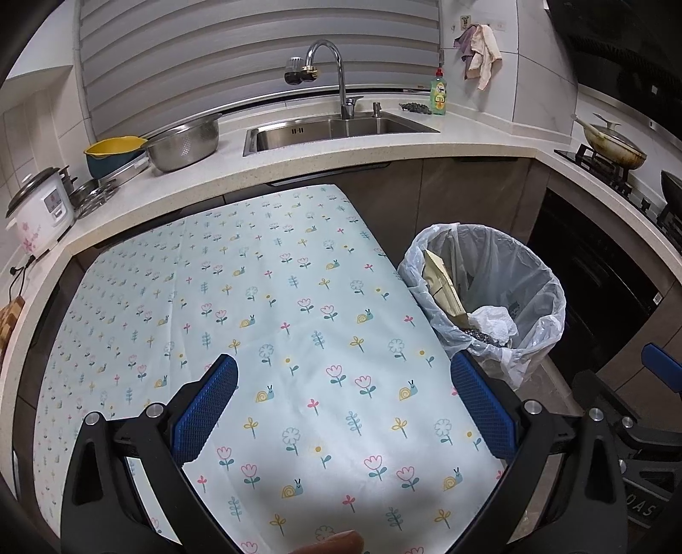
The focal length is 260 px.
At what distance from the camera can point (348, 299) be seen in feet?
1.020

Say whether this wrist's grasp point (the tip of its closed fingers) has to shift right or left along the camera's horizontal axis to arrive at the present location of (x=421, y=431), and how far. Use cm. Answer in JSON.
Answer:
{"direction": "right", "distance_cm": 7.0}

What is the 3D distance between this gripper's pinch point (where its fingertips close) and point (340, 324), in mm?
157

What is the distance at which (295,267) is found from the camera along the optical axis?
36.0 centimetres

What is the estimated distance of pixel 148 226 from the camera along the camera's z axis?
0.498 meters

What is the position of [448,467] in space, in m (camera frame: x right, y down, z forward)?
(0.090, 0.161, 0.165)

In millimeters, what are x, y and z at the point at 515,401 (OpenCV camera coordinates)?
(59, 42, 67)

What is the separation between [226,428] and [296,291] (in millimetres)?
185

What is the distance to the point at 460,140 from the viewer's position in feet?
2.016

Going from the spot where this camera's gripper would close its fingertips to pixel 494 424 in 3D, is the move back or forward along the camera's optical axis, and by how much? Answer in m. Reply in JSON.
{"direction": "back", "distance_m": 0.065}

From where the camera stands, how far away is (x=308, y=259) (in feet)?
1.214

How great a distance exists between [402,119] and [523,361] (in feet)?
2.954

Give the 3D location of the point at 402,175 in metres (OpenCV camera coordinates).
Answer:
(0.157, -0.263, 0.635)

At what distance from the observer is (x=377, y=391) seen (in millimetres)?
226

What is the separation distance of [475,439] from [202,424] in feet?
0.721

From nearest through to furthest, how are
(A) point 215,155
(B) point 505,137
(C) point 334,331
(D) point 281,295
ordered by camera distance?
(C) point 334,331, (D) point 281,295, (A) point 215,155, (B) point 505,137

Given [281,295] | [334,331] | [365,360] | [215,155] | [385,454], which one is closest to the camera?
[385,454]

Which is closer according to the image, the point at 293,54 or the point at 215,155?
the point at 215,155

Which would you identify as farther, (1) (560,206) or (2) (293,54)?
(2) (293,54)

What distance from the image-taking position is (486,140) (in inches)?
25.21

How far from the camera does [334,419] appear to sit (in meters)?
0.209

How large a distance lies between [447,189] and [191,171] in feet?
2.362

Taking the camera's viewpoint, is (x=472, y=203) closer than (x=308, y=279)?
No

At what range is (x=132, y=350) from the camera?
267 millimetres

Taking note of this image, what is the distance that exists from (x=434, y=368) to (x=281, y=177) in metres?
0.482

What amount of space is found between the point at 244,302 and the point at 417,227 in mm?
606

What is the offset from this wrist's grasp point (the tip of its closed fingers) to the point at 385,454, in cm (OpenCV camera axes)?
(3.7, 11.5, 5.2)
